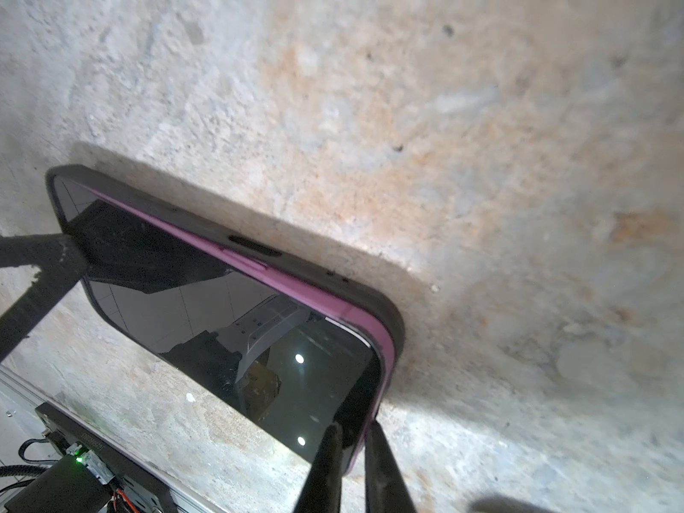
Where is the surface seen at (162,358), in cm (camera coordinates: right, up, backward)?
(-9.2, -5.0, -14.7)

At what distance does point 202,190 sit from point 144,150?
2.7cm

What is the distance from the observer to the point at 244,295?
0.333ft

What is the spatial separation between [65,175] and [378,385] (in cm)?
13.6

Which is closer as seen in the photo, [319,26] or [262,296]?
[319,26]

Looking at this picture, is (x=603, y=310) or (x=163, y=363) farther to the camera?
(x=163, y=363)

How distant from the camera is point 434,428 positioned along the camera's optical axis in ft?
0.312

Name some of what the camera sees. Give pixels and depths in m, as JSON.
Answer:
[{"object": "black phone case", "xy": [212, 230], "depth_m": 0.098}]

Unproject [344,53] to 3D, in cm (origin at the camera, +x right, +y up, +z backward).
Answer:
(0.1, 4.2, -6.7)

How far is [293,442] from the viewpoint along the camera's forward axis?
0.122m

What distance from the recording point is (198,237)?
0.314 feet

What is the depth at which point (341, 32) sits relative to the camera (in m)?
0.066

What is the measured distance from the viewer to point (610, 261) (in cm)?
5.8

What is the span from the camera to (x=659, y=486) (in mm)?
69

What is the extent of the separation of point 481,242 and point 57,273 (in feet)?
0.533

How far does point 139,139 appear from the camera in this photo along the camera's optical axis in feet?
0.343

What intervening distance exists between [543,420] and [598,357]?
0.024 m

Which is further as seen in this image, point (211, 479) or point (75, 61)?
point (211, 479)
